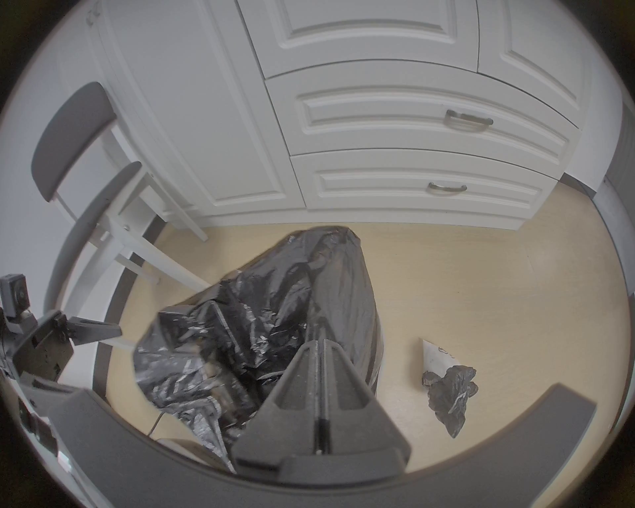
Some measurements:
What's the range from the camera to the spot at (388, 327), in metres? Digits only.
0.379
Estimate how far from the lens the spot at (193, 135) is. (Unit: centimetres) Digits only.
33.2
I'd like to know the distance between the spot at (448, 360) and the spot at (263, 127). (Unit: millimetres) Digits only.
639
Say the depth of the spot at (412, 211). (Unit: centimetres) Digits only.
47.5
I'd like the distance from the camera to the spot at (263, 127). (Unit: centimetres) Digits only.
32.1
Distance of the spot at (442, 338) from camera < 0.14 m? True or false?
false
